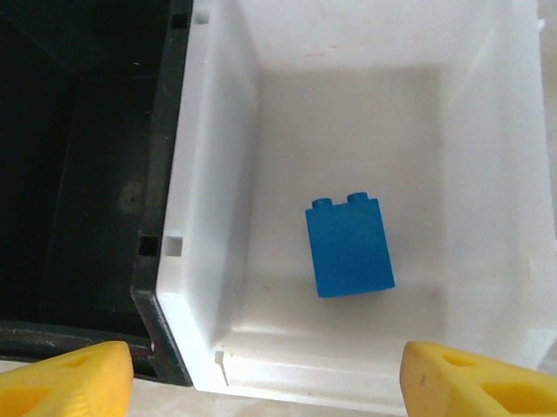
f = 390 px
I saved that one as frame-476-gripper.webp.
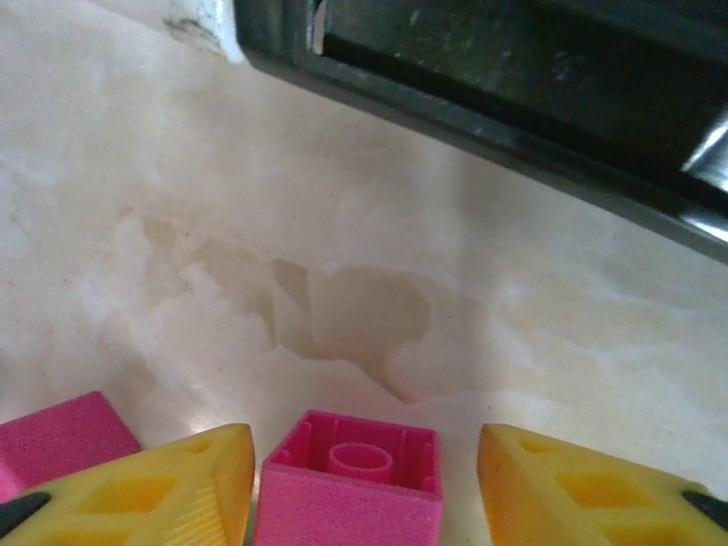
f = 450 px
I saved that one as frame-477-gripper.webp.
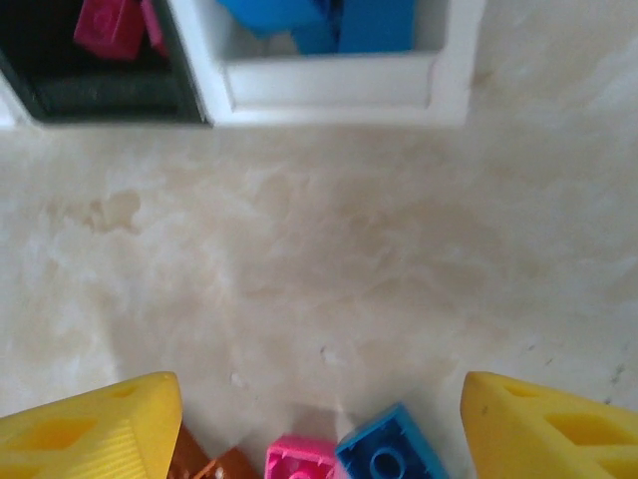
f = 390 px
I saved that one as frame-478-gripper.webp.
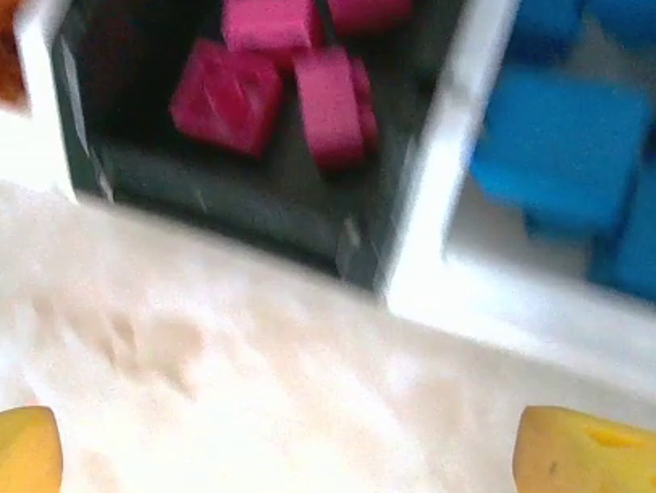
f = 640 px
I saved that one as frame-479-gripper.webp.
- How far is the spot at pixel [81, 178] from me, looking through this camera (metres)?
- around 0.222 metres
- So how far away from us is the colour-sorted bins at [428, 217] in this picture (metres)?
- around 0.182 metres
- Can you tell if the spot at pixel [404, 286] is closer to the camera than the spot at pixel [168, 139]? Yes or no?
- yes
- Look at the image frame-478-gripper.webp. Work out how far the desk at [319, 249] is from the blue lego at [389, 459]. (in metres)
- around 0.098 metres
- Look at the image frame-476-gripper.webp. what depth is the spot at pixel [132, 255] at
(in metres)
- around 0.214 metres
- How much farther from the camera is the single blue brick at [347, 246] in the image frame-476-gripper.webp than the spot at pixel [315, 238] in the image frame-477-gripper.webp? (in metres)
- 0.057 metres
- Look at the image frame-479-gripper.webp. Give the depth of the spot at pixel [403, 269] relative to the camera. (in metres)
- around 0.197 metres
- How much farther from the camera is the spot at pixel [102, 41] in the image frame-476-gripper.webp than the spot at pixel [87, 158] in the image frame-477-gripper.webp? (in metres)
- 0.091 metres
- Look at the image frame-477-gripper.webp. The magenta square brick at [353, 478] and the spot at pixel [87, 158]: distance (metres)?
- around 0.104 metres
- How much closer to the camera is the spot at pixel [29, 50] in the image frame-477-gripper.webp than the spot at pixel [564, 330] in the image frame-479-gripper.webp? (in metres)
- 0.077 metres
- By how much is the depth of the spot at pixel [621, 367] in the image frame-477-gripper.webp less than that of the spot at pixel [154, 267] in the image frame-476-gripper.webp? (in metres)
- 0.032 metres
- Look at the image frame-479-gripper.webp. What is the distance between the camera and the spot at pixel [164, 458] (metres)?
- around 0.241 metres
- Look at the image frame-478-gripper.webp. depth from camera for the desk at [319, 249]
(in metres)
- around 0.200 metres
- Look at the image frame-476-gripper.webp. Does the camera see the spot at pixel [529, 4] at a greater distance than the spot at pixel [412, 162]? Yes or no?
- no
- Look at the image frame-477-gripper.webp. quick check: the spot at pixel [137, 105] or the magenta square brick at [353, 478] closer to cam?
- the magenta square brick at [353, 478]
